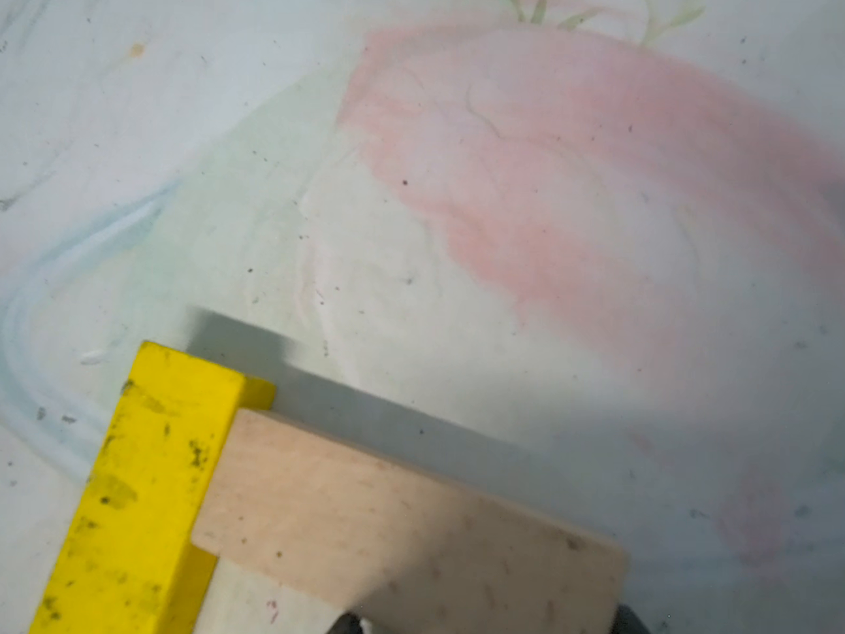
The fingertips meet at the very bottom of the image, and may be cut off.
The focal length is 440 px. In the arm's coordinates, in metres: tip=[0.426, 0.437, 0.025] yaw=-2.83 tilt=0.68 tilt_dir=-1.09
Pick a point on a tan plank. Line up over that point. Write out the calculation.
Tan plank: pixel (409, 547)
Where the gripper would land: (473, 626)
Gap right in the image ≈ -0.011 m
Gap up in the image ≈ 0.017 m
Image right, in the arm's axes = (cos(yaw), sin(yaw)) = (cos(-2.83), sin(-2.83)) = (-0.952, -0.307)
Image up, in the arm's axes = (-sin(yaw), cos(yaw)) = (0.307, -0.952)
Move = gap right × image right + gap up × image up = -0.011 × (-0.952, -0.307) + 0.017 × (0.307, -0.952) = (0.016, -0.013) m
New position = tip + move = (0.426, 0.437) + (0.016, -0.013) = (0.442, 0.424) m
Distance to move = √(0.016² + (-0.013)²) = 0.021 m
Lined up already (within 0.02 m)? 0.021 ≥ 0.02, so no
